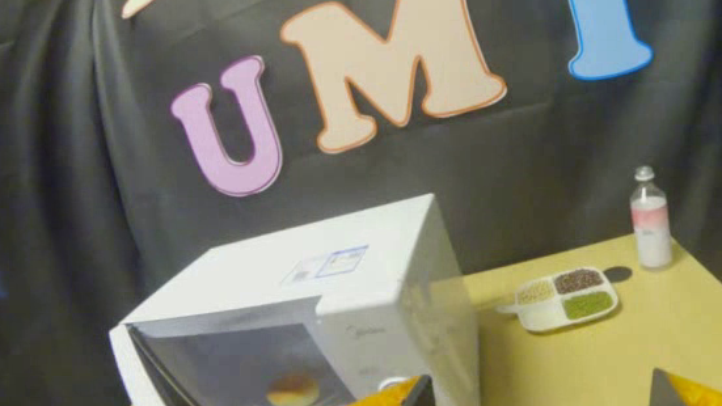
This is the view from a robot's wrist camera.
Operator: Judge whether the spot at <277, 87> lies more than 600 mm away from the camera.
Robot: Yes.
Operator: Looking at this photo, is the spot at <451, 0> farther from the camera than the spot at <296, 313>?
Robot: Yes.
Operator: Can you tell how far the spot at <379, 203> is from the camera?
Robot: I'd estimate 837 mm.
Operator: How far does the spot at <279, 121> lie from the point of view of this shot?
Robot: 847 mm or so.
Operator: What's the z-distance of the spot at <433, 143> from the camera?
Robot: About 764 mm from the camera.
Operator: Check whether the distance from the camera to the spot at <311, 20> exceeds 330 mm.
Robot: Yes.
